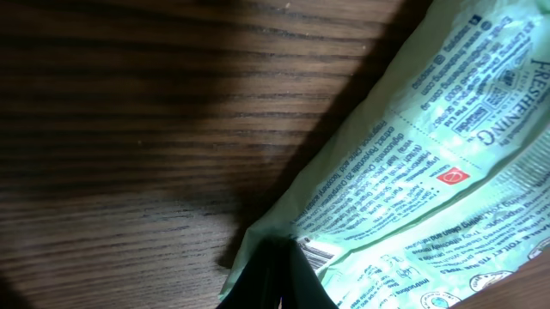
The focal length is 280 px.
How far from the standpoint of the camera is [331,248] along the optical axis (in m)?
0.09

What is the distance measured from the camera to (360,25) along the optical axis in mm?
69

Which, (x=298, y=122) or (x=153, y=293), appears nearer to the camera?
(x=298, y=122)

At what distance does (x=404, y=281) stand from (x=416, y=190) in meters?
0.04

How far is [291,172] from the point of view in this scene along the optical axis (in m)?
0.09

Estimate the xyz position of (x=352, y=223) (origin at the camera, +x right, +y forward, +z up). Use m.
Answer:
(0.021, 0.076, -0.019)

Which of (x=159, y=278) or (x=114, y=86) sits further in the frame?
(x=159, y=278)

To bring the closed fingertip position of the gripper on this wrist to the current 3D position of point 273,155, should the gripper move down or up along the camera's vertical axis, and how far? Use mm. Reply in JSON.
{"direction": "up", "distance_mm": 34}

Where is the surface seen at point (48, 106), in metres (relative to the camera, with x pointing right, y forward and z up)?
(-0.051, 0.061, 0.011)

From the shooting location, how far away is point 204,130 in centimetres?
7.4

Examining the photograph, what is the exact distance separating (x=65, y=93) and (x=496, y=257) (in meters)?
0.12

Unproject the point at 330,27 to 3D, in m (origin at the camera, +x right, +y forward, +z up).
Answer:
(0.013, 0.067, 0.031)

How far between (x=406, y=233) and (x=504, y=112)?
39 millimetres

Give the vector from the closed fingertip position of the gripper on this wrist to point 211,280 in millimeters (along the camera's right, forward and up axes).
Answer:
(-24, 13, -15)

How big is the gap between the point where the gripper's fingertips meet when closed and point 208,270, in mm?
28

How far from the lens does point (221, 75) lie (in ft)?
0.22

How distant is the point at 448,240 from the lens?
7.7cm

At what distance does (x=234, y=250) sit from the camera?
0.10 metres

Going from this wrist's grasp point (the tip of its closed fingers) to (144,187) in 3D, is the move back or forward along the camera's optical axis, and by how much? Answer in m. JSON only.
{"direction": "back", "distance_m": 0.017}

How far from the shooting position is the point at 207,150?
0.254ft

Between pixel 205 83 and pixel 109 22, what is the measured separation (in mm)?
23

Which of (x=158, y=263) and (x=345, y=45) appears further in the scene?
(x=158, y=263)

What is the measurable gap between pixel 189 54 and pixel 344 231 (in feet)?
0.20

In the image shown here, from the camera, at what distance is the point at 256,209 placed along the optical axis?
94 mm
